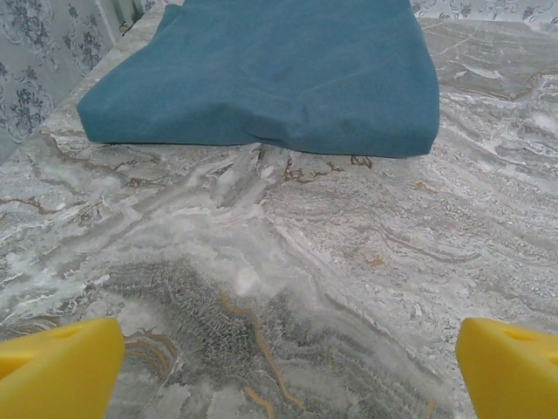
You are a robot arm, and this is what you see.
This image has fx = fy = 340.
L/R offset to the blue cloth at pixel column 312, row 76 from the tips?
1.6 cm right.
Determine the axial distance between the fingertips and the blue cloth at pixel column 312, row 76.
A. 11.8 cm
B. 17.2 cm
C. 25.0 cm
B. 17.2 cm
